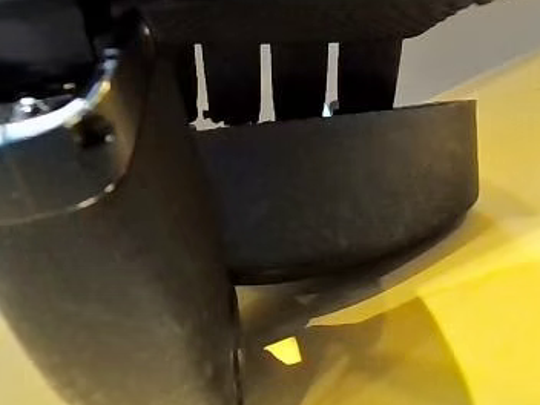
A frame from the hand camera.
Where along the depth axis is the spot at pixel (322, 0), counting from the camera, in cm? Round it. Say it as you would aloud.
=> six centimetres
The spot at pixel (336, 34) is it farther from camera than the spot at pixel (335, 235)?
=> no
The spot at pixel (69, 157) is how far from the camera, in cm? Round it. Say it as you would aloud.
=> five centimetres
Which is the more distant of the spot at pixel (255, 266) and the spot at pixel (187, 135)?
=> the spot at pixel (255, 266)
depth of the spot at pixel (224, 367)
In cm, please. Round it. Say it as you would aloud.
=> nine centimetres
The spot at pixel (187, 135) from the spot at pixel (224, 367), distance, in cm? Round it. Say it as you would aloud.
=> four centimetres
